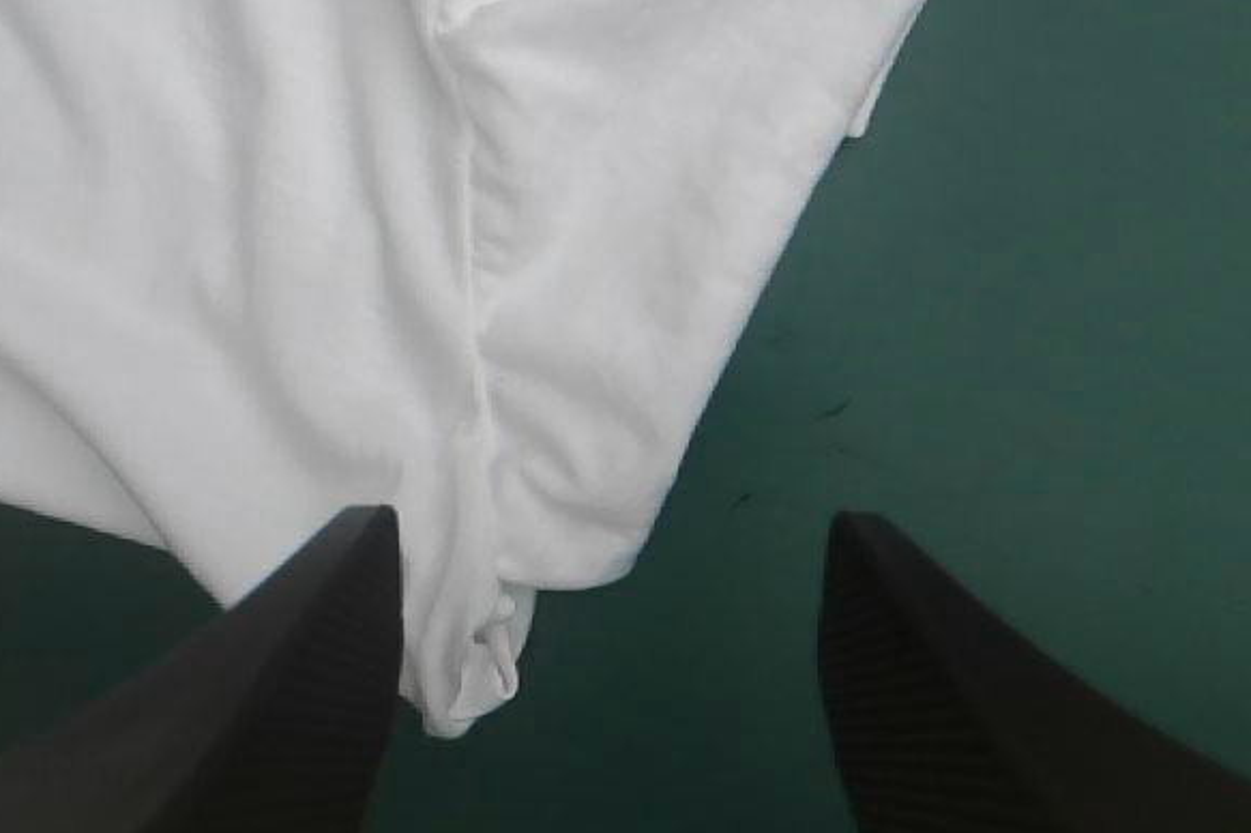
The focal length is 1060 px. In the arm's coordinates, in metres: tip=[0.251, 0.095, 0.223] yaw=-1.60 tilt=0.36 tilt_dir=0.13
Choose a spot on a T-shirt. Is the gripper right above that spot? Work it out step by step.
T-shirt: at (361, 172)
Spot straight below the gripper: (634, 444)
Offset right in the picture ≈ -0.067 m
Offset up in the picture ≈ 0.062 m
Picture right, in the arm's axes = (cos(yaw), sin(yaw)) = (cos(-1.60), sin(-1.60)) = (-0.029, -1.000)
Picture up, in the arm's axes = (-sin(yaw), cos(yaw)) = (1.000, -0.029)
Move = offset right × picture right + offset up × picture up = -0.067 × (-0.029, -1.000) + 0.062 × (1.000, -0.029) = (0.064, 0.065) m
New position = tip + move = (0.251, 0.095) + (0.064, 0.065) = (0.315, 0.160) m
Length of the move = √(0.064² + 0.065²) = 0.091 m
Lined up (within 0.02 m)? 0.091 ≥ 0.02, so no
